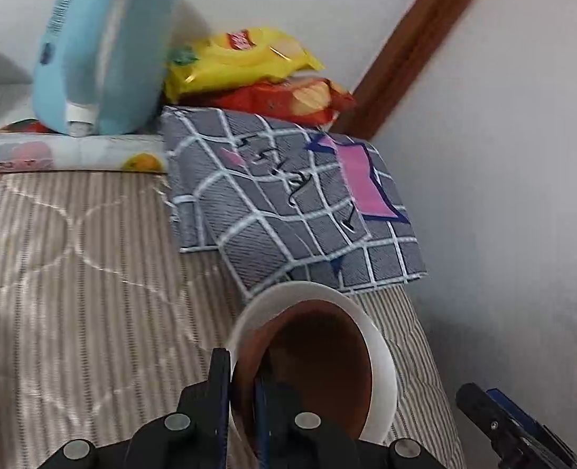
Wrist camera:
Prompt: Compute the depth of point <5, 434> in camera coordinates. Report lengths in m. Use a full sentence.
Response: From the lens, point <5, 434> is about 0.104 meters away.

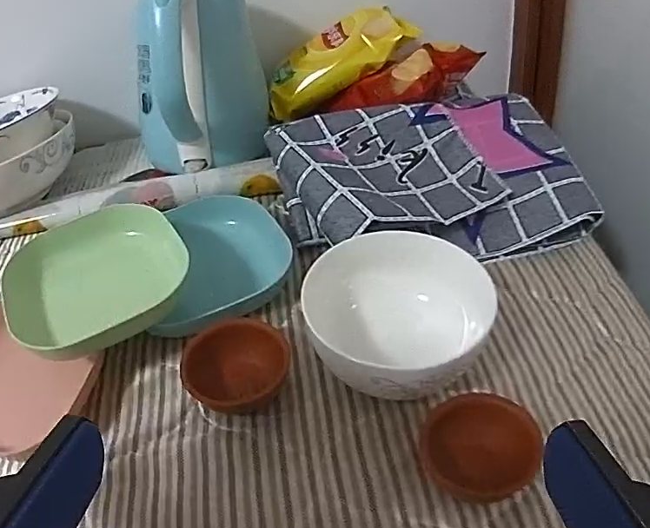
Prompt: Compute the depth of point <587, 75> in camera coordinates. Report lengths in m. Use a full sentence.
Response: From the lens, point <587, 75> is about 0.581 meters away.

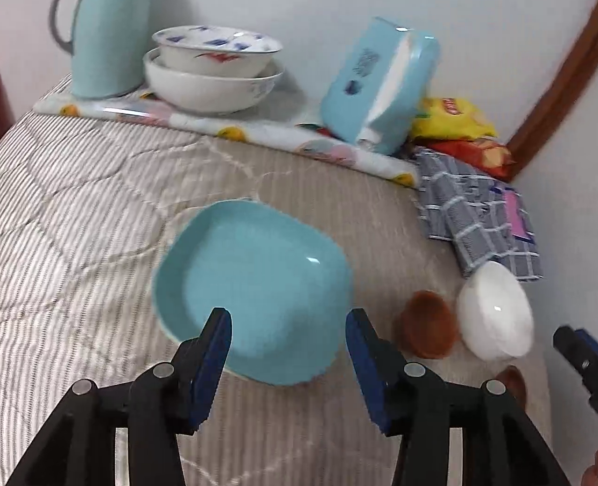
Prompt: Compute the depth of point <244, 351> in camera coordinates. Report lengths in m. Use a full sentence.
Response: From the lens, point <244, 351> is about 0.196 meters away.

